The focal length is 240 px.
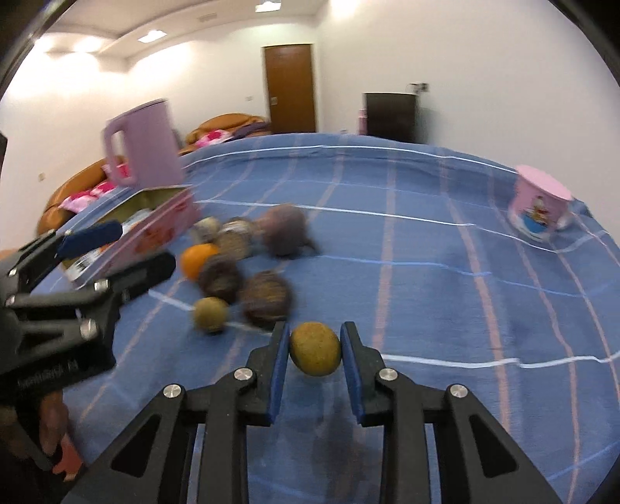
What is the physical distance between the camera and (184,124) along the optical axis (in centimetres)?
323.4

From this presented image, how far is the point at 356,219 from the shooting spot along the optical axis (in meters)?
0.27

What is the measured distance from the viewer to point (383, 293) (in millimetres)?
175

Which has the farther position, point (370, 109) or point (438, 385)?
point (370, 109)

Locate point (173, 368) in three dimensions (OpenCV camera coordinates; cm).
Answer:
(-9.6, 6.9, 13.2)

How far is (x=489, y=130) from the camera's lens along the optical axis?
794 millimetres

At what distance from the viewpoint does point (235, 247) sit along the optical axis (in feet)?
0.70

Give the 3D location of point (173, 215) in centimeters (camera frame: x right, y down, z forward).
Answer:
(-17.1, -6.3, 25.3)

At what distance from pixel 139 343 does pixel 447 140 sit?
1639 mm

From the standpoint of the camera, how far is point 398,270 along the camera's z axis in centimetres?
19.4

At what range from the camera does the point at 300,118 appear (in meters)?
3.77

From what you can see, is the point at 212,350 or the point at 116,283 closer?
the point at 116,283

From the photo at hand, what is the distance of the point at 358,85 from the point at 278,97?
1987mm

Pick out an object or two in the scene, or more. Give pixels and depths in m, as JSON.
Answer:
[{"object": "small yellow-brown fruit", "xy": [315, 350], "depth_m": 0.107}]

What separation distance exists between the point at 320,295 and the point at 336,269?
0.03 metres

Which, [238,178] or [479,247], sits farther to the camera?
[238,178]

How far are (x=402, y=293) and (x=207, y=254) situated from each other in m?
0.16

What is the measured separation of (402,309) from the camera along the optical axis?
0.529ft
